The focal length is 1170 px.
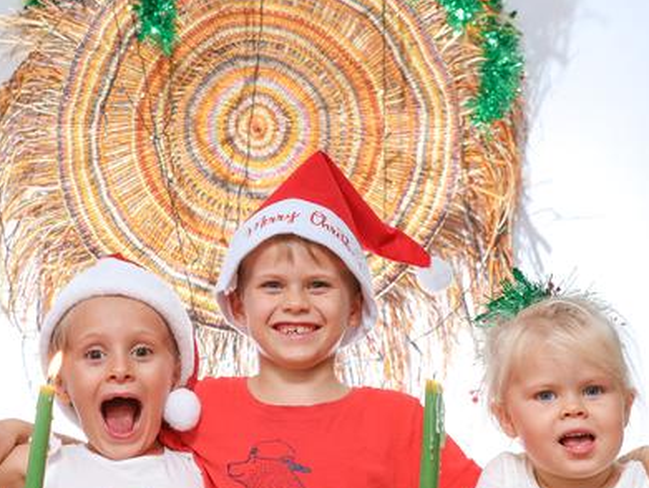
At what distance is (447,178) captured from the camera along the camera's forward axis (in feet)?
7.65

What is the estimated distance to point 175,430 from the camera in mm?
1594

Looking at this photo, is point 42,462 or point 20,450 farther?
point 20,450

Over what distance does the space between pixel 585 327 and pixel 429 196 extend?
97 centimetres

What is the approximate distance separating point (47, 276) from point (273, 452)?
3.03 ft

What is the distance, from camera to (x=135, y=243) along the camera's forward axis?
2.30 m

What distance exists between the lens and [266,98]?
240cm

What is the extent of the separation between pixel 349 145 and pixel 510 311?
36.8 inches

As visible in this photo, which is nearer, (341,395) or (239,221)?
(341,395)

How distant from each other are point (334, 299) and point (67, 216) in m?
0.86

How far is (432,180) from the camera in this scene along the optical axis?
7.66 ft

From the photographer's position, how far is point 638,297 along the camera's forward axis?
2425mm

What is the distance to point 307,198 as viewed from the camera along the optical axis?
1.68 metres

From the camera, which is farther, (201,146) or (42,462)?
(201,146)

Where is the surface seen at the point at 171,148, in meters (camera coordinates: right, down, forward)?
(-0.31, -0.19, 2.35)

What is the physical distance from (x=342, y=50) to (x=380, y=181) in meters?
0.28

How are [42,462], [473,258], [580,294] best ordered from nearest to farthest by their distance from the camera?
1. [42,462]
2. [580,294]
3. [473,258]

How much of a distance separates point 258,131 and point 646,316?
34.2 inches

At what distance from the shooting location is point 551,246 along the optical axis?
2.45 meters

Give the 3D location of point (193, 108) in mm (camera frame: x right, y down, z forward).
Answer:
(-266, -274, 2376)

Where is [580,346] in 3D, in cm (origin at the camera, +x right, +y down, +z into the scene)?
(29, 12, 135)

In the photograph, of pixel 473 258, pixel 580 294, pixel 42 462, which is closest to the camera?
pixel 42 462

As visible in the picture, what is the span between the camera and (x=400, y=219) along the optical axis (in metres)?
2.33
